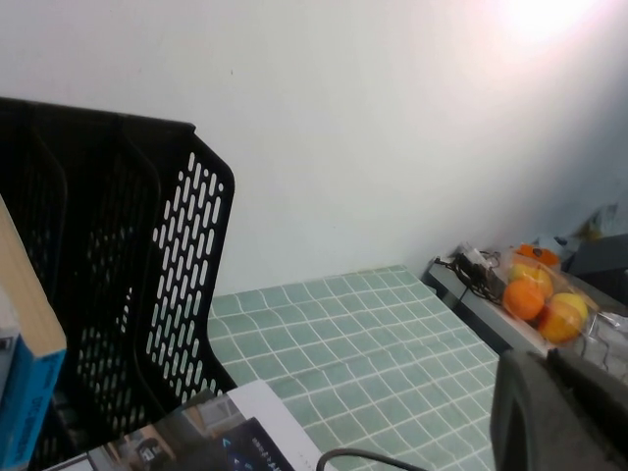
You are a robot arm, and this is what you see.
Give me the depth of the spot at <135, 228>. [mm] roughly 530 millimeters
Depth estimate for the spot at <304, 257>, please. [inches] roughly 34.2 inches
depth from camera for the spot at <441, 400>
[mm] roughly 851 millimeters
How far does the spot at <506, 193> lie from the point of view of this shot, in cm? roughly 109.5 centimeters
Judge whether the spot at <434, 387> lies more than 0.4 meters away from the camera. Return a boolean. true
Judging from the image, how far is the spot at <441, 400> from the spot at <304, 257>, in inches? roughly 11.1 inches
